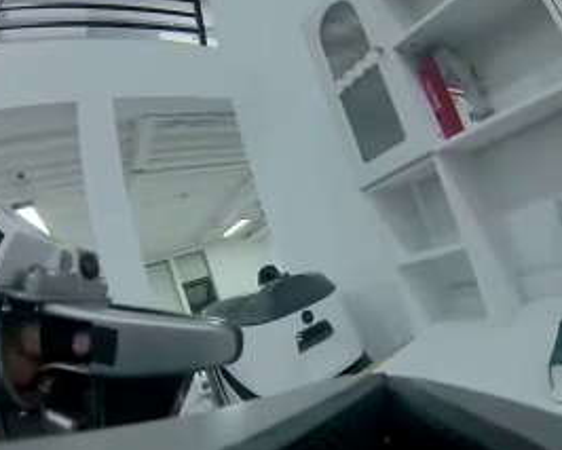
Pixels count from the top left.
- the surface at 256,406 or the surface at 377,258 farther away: surface at 377,258
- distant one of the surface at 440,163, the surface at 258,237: surface at 258,237
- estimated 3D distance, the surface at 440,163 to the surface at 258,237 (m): 5.2
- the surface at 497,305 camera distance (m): 0.7
